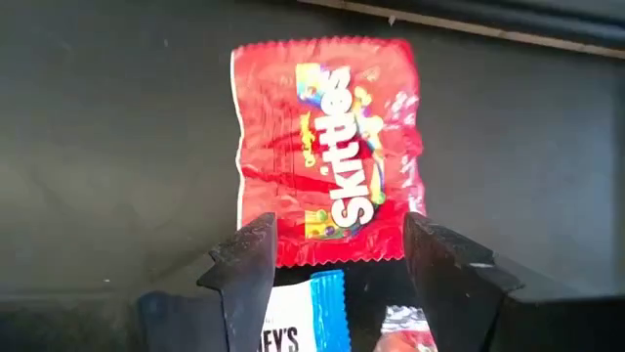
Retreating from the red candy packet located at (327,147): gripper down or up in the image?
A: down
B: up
A: down
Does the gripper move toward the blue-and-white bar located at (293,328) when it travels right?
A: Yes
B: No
B: No
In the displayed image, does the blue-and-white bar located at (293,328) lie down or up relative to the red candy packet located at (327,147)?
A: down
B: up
A: down
